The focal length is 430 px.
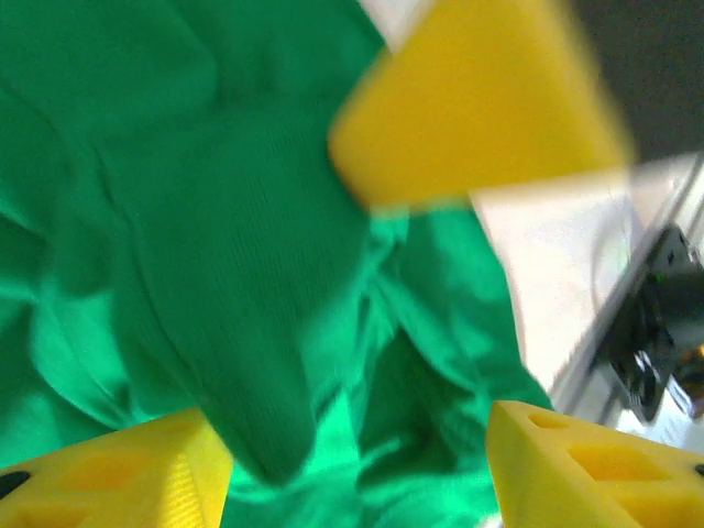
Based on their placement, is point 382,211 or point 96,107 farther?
point 96,107

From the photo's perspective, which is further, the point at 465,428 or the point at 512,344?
the point at 512,344

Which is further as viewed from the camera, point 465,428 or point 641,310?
point 641,310

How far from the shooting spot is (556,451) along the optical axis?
6.8 centimetres

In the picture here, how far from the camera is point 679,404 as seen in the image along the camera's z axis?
0.364m

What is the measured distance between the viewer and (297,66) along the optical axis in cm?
22.9

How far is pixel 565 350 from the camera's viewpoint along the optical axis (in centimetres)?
30.4

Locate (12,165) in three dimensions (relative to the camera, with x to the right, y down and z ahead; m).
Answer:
(-0.121, -0.035, 0.152)

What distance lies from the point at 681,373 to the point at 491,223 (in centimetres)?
24.7

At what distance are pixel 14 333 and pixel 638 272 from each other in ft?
1.408

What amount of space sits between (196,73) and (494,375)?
0.218 meters

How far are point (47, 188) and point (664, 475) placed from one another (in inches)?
7.40

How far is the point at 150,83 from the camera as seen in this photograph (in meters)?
0.184

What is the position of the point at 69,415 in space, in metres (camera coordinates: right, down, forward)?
(-0.093, 0.050, 0.140)

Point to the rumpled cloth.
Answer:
[253, 275]

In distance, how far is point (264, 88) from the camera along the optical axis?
216mm

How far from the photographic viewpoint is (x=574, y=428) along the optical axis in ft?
0.249

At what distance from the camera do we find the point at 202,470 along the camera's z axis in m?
0.078
